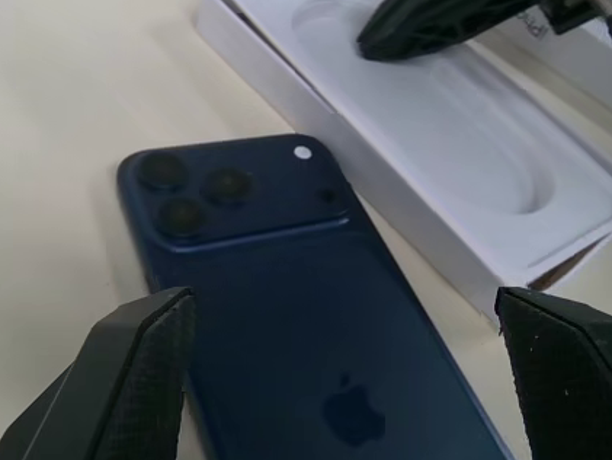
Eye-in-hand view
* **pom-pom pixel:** pom-pom not found
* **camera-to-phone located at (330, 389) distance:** 0.149 m
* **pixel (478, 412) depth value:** 0.156 m
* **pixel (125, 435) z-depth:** 0.066 m
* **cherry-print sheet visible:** no
